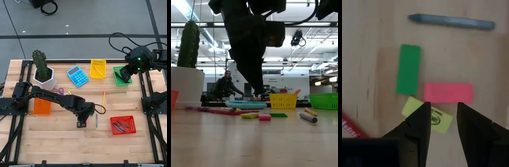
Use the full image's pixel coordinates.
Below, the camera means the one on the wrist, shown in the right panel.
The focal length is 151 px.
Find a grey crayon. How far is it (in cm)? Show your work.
Location: (452, 21)
Edges: (408, 17), (495, 26)
Apparent span = √((495 - 408)² + (26 - 17)²) = 87 px
Actual span ≈ 9.1 cm
Depth = focal length × actual span / apparent span = 151 × 9.1 / 87 = 15.8 cm
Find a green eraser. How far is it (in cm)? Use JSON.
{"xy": [408, 69], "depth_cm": 14.8}
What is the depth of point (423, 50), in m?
0.152
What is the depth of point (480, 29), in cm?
15.8
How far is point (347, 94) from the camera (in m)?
0.146
